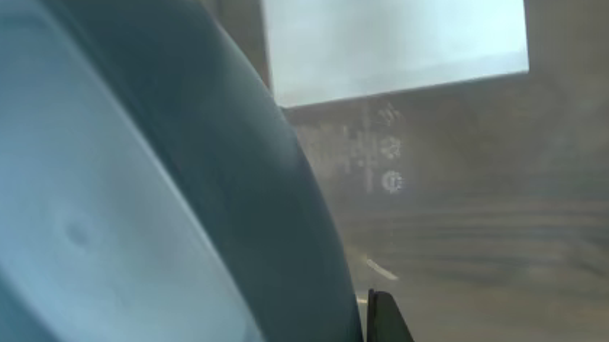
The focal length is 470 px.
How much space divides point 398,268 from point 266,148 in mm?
155

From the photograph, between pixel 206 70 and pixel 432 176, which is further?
pixel 432 176

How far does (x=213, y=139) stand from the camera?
0.210ft

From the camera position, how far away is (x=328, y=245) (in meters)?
0.08

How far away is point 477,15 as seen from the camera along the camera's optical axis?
0.573 feet

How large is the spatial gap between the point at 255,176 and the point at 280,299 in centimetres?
1.7

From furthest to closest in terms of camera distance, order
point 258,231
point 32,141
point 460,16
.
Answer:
point 460,16 → point 32,141 → point 258,231

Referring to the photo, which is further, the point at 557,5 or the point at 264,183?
the point at 557,5

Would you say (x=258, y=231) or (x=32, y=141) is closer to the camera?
(x=258, y=231)

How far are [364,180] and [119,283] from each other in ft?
0.38

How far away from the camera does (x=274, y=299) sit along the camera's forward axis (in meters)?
0.06

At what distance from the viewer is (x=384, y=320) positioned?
0.08 metres

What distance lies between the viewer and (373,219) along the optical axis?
0.22 meters

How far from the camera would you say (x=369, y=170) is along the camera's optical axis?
0.701 ft

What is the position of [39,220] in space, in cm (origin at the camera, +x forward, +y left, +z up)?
(14.2, 7.6, -1.4)

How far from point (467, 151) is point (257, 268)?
144 mm

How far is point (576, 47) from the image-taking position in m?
0.16

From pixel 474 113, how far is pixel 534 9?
4.4 centimetres

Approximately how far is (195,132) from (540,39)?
0.488 feet

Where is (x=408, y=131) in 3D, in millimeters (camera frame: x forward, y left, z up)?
(199, -45, 17)

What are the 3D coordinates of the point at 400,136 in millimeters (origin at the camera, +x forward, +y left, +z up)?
(202, -42, 15)

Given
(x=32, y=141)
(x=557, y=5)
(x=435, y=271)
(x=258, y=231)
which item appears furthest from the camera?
(x=435, y=271)

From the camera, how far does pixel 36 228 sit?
5.67 inches
